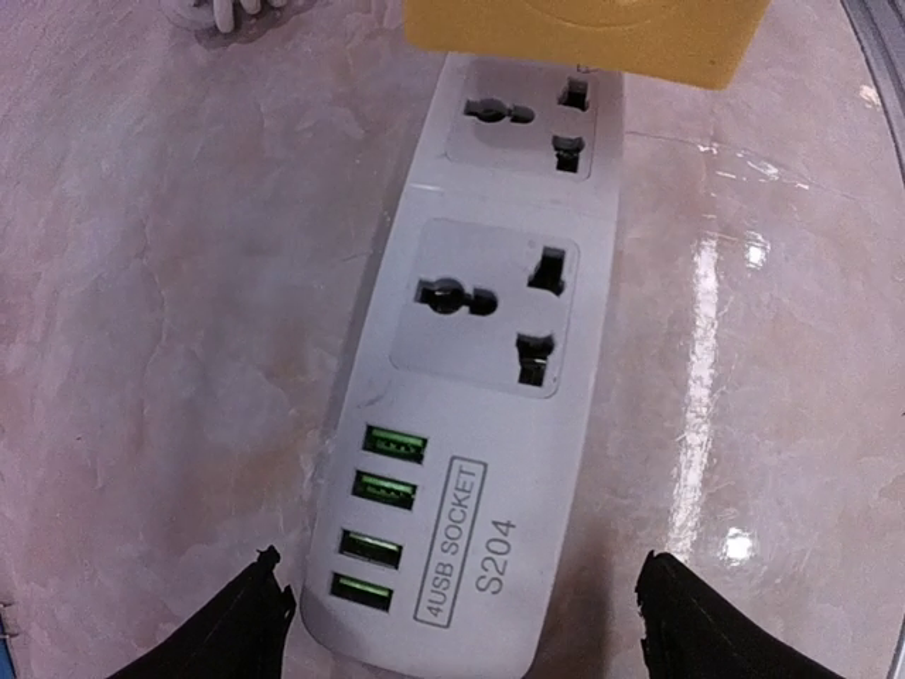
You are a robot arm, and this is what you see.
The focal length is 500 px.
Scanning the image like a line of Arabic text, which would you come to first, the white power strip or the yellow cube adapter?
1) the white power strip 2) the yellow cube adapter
2
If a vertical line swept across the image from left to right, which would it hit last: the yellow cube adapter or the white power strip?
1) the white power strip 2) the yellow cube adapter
2
